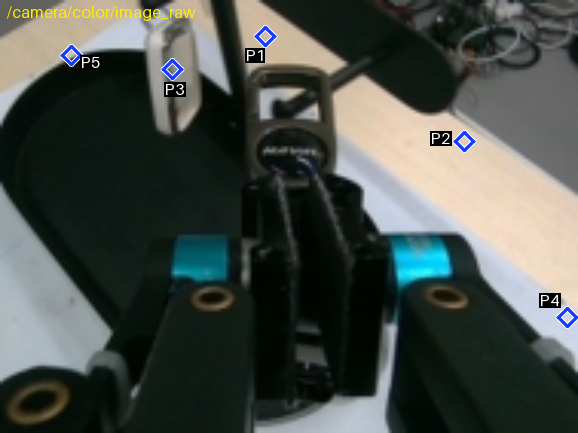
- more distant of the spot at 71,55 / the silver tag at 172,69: the spot at 71,55
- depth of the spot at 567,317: 30.5 centimetres
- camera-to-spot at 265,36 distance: 43.9 centimetres
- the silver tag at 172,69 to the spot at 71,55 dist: 20.6 centimetres
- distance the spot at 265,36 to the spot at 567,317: 31.0 centimetres
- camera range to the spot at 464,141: 38.7 centimetres
